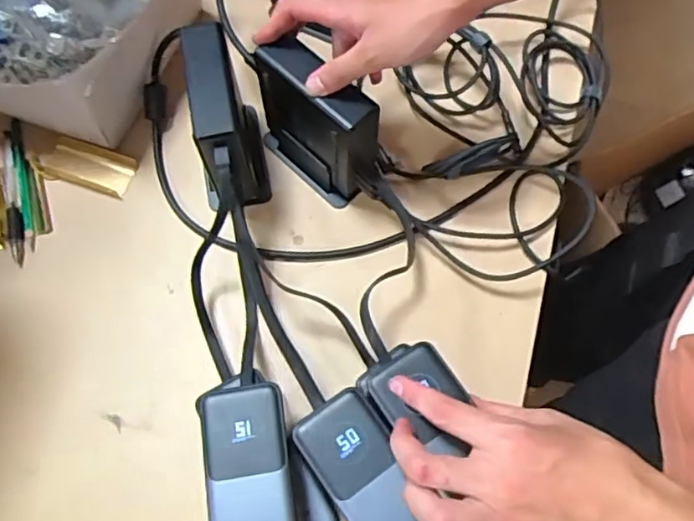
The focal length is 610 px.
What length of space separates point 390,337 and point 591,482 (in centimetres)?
22.1

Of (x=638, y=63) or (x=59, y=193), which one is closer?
(x=59, y=193)

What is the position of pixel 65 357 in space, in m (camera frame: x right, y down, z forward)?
(-0.236, 0.081, 0.510)

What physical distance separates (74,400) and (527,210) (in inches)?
16.76

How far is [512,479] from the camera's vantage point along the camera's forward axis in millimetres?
332

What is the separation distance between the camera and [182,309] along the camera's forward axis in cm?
51.8

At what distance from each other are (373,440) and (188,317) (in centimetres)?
20.8

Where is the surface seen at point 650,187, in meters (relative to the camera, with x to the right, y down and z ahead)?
(0.657, -0.158, 1.314)

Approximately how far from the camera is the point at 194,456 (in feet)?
1.545

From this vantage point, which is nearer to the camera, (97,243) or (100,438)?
(100,438)

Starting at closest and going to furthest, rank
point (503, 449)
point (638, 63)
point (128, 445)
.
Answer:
point (503, 449) → point (128, 445) → point (638, 63)

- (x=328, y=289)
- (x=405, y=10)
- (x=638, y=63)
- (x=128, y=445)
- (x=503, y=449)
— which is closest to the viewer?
(x=503, y=449)

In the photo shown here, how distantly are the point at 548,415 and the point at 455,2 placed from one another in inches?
10.60

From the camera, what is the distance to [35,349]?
1.671 ft

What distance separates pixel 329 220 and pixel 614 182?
98.5 centimetres

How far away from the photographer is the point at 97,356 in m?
0.511

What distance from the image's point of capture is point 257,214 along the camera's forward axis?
0.554 meters

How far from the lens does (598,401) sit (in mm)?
487

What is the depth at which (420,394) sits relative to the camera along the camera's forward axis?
379 mm

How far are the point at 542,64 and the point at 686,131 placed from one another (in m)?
0.855

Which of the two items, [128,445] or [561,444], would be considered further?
[128,445]

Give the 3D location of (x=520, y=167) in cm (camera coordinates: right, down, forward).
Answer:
(15.8, -8.5, 55.5)

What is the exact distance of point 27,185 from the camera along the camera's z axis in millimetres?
560
